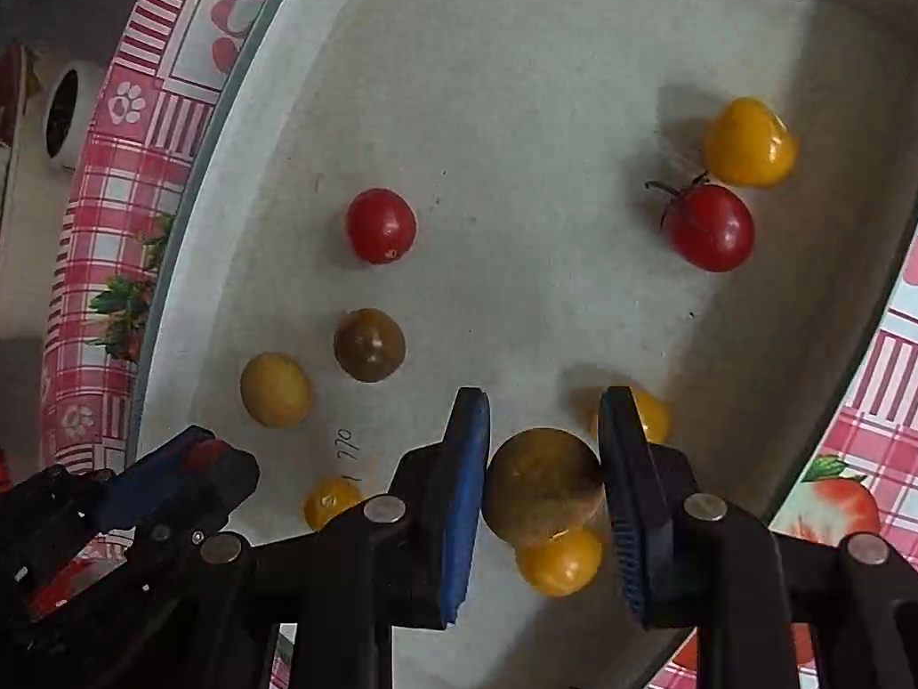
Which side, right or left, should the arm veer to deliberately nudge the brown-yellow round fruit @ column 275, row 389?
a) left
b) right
a

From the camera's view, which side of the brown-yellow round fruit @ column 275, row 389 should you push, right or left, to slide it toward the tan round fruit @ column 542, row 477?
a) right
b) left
b

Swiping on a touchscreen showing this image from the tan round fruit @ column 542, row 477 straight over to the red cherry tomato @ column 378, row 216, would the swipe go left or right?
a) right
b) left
b

